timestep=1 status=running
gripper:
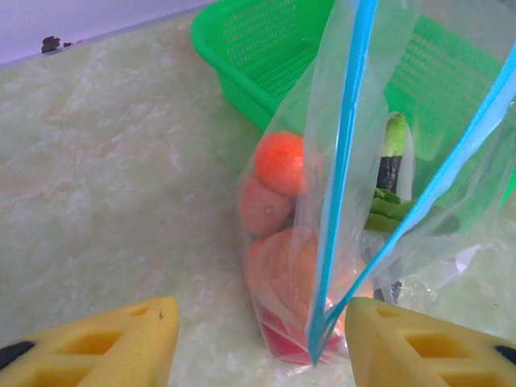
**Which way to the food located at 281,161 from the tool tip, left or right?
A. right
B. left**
A. right

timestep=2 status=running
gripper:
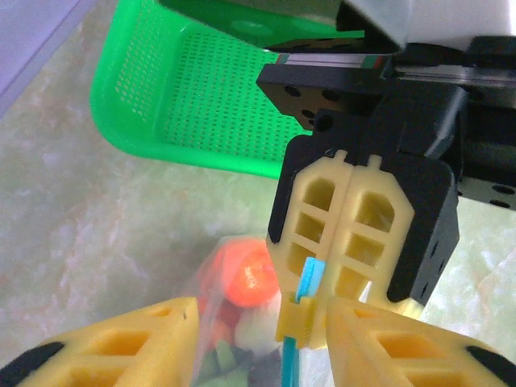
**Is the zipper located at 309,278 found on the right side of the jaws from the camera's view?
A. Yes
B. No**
A. Yes

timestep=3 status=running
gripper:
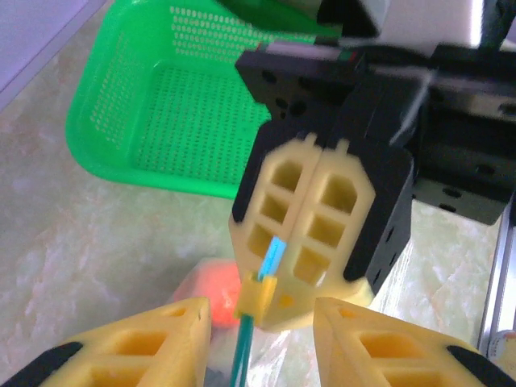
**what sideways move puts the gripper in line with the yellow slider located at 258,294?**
0.1 centimetres left.

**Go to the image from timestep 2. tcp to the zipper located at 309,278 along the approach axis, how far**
0.5 centimetres.

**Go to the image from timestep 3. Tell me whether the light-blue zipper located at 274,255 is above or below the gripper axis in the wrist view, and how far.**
0.8 centimetres up.

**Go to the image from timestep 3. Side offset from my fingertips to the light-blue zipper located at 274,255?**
0.4 centimetres right.

